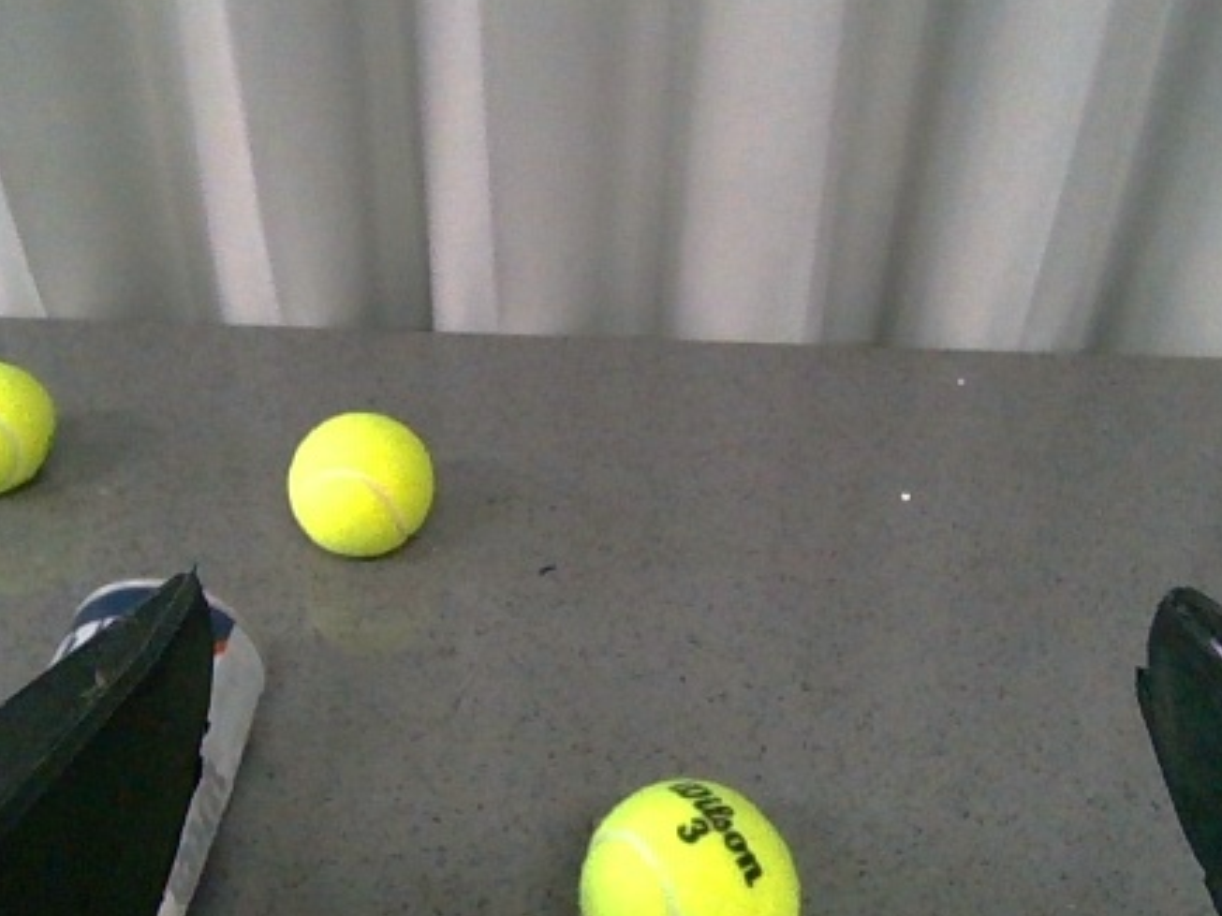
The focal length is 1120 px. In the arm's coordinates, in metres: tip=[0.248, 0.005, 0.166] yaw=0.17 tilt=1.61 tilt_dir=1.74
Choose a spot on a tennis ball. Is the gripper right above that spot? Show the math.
Tennis ball: at (686, 897)
Going straight down, the gripper lands: below the image
Error right in the image ≈ 0.023 m
Error up in the image ≈ 0.131 m
Image right, in the arm's axes = (cos(yaw), sin(yaw)) = (cos(0.17), sin(0.17)) = (0.986, 0.169)
Image up, in the arm's axes = (-sin(yaw), cos(yaw)) = (-0.169, 0.986)
Move = error right · image right + error up · image up = 0.023 · (0.986, 0.169) + 0.131 · (-0.169, 0.986) = (0.001, 0.133) m
Target = tip + move = (0.248, 0.005) + (0.001, 0.133) = (0.249, 0.138) m
Distance to move = √(0.001² + 0.133²) = 0.133 m
Lined up (within 0.02 m)? 0.133 ≥ 0.02, so no
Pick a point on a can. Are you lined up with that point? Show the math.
Can: at (237, 692)
Going straight down, the gripper lands: below the image
Error right in the image ≈ -0.143 m
Error up in the image ≈ 0.252 m
Image right, in the arm's axes = (cos(yaw), sin(yaw)) = (cos(0.17), sin(0.17)) = (0.986, 0.169)
Image up, in the arm's axes = (-sin(yaw), cos(yaw)) = (-0.169, 0.986)
Move = error right · image right + error up · image up = -0.143 · (0.986, 0.169) + 0.252 · (-0.169, 0.986) = (-0.184, 0.224) m
Target = tip + move = (0.248, 0.005) + (-0.184, 0.224) = (0.064, 0.229) m
Distance to move = √((-0.184)² + 0.224²) = 0.290 m
Lined up (within 0.02 m)? 0.290 ≥ 0.02, so no
